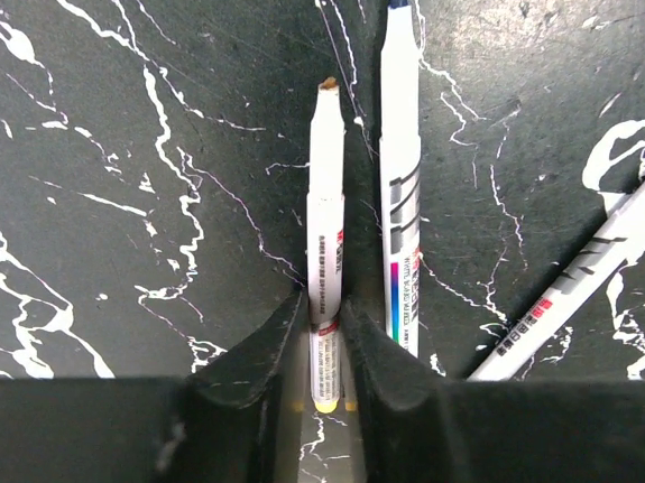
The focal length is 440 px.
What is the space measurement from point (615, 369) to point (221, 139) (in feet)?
0.557

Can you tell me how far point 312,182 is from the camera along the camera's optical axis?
0.118 m

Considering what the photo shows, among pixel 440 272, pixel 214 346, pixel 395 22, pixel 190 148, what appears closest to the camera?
pixel 395 22

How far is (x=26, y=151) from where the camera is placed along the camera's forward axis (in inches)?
4.60

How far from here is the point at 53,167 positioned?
12.0cm

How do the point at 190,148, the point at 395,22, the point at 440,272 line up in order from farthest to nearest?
the point at 440,272 → the point at 190,148 → the point at 395,22

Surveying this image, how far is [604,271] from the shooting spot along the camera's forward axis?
0.125 meters

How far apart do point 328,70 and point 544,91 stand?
52 millimetres

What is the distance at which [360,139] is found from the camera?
0.368 feet

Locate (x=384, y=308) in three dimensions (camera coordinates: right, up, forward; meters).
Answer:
(0.021, -0.023, 0.149)

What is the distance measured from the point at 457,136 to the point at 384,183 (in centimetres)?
2.2

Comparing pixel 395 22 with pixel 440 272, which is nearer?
pixel 395 22

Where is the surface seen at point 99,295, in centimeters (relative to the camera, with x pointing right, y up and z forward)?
(-7.6, -1.8, 15.0)

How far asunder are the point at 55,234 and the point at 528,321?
6.02 inches

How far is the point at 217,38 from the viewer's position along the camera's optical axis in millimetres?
98

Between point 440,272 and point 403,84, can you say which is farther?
point 440,272

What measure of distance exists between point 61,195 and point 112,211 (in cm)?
1.4

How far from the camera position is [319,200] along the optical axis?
0.119 m

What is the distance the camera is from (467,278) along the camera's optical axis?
0.141 meters

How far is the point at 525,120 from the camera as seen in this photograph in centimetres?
10.8

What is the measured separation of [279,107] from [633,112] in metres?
0.087

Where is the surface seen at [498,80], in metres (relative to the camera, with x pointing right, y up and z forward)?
(0.041, 0.038, 0.102)

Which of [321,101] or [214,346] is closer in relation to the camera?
[321,101]
